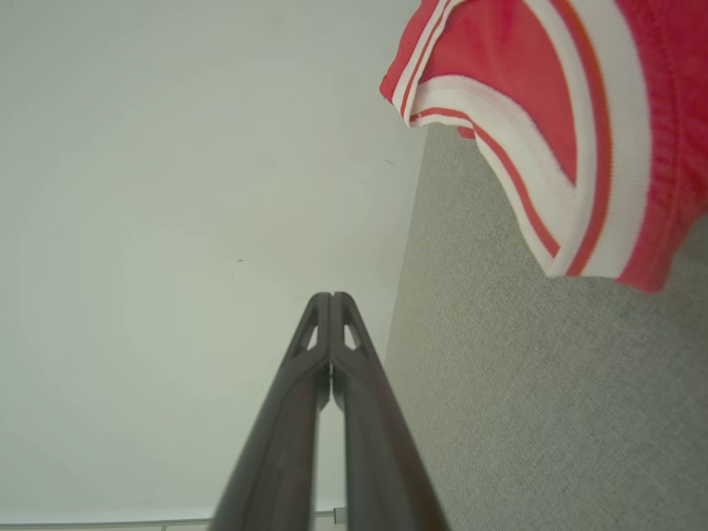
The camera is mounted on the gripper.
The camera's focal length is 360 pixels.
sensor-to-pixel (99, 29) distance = 16.7 inches
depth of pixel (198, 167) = 20.5 inches
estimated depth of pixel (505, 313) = 8.9 inches
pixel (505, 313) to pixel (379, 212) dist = 15.3 inches
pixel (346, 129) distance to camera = 20.5 inches
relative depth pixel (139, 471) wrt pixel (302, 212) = 5.5 inches
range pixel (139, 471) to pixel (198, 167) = 25.2 inches
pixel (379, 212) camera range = 23.4 inches
